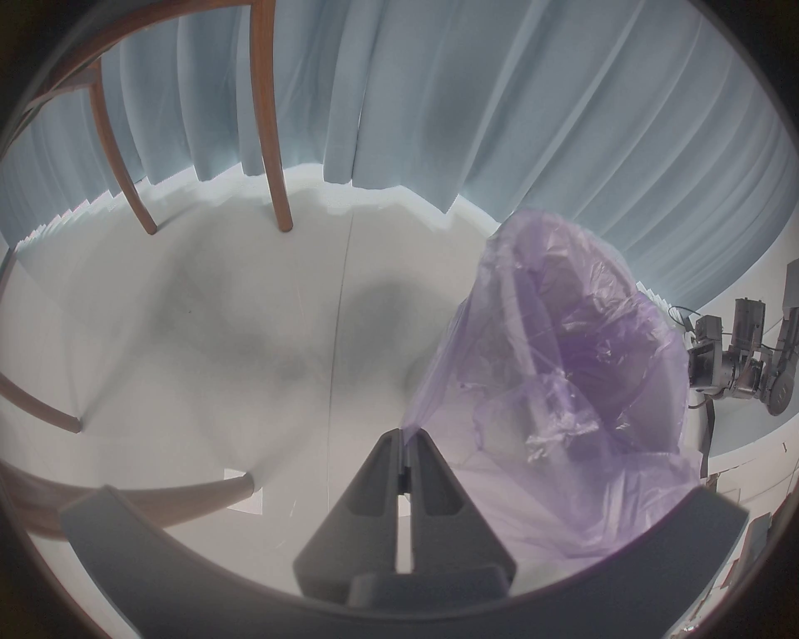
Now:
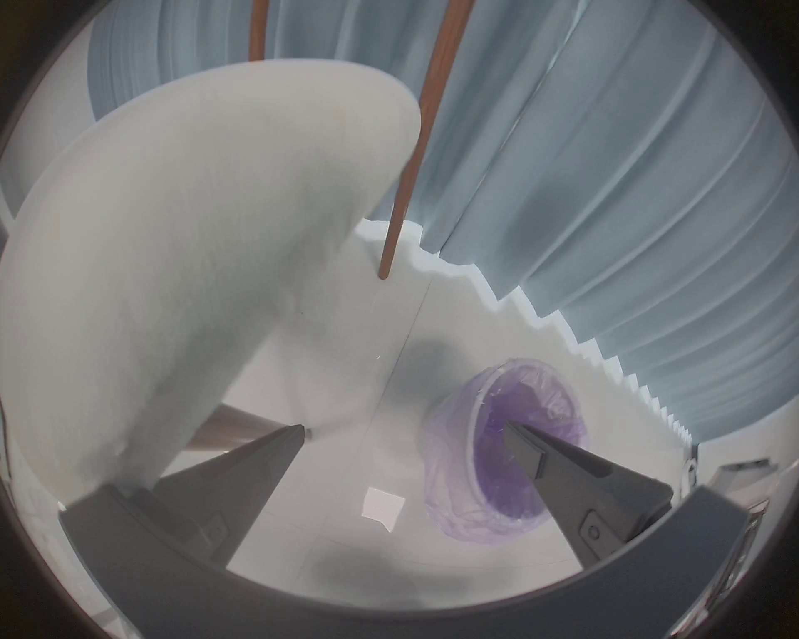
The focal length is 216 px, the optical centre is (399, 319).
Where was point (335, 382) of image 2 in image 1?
[258, 391]
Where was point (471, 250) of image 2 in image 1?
[390, 168]
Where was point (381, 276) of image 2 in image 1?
[283, 228]
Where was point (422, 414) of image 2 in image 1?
[402, 387]
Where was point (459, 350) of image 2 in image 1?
[420, 285]
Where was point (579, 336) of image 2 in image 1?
hidden
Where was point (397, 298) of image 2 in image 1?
[313, 248]
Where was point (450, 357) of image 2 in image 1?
[412, 296]
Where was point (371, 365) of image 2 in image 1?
[302, 346]
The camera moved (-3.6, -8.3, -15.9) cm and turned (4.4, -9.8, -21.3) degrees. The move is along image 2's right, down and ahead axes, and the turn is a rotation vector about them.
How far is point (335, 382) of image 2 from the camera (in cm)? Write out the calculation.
Same point in image 1: (258, 391)
Lens distortion: too large to triangulate
Depth ≈ 43.1 cm
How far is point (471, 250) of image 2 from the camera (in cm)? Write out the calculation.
Same point in image 1: (390, 168)
Lens distortion: too large to triangulate
Depth ≈ 57.7 cm
